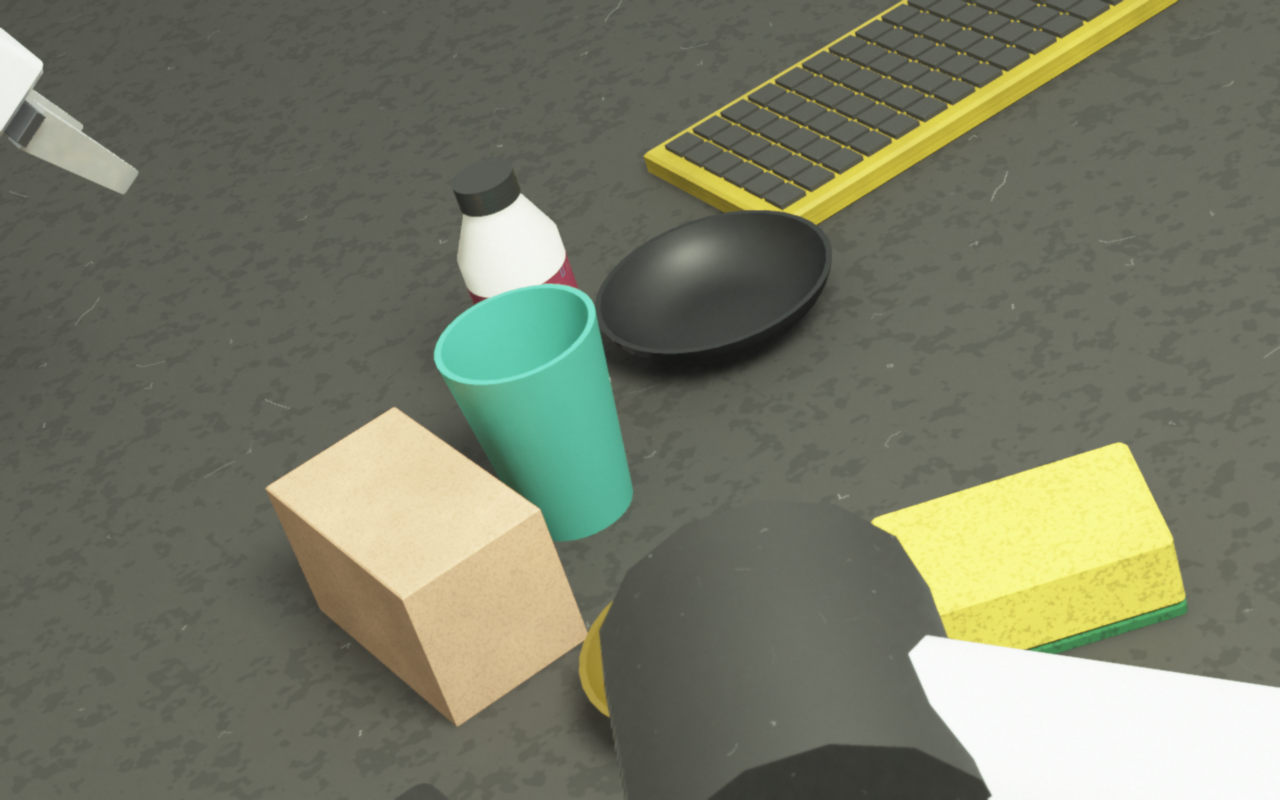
### How far is the bowl at x=715, y=287 from me, looking through this camera? Tell me briefly.
Looks like 139 cm.

### Are the camera and point x=842, y=481 separated by more than 210 cm?
No

### how far away is the sponge at x=1047, y=555 from the camera in this shot
Tell me briefly.
Close to 109 cm.

### is point x=952, y=620 nearer to camera compared to point x=645, y=713
No

